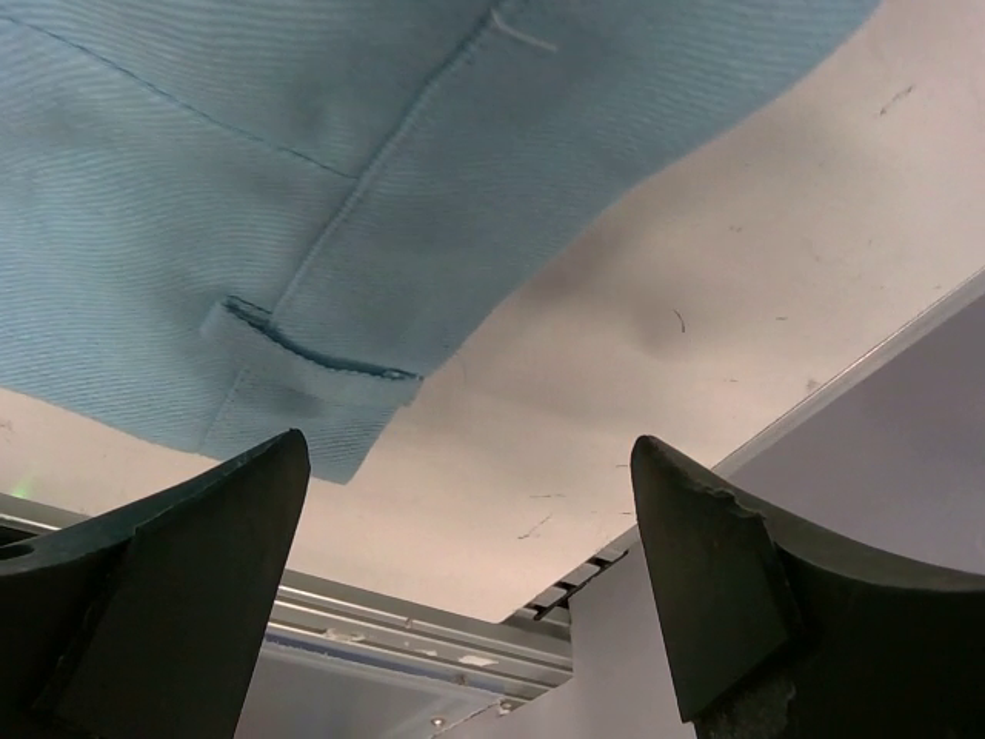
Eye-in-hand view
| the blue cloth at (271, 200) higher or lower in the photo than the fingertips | higher |
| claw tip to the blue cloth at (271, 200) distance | 7.2 centimetres |
